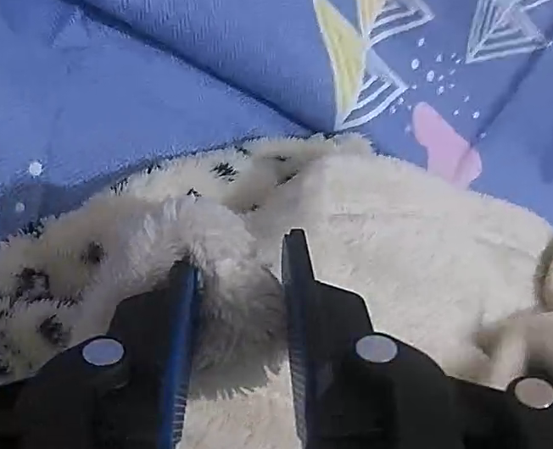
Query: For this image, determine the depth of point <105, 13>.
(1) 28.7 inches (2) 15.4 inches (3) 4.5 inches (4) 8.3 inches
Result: 4
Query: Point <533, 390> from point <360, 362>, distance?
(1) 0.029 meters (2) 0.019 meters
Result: 1
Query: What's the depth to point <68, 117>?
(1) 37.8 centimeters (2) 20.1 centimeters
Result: 2
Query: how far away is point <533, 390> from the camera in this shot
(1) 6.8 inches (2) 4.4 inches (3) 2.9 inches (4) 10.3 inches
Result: 3
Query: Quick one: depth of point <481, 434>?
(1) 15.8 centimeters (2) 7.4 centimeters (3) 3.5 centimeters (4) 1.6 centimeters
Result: 2
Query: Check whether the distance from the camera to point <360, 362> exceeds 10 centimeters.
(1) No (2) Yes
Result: 1
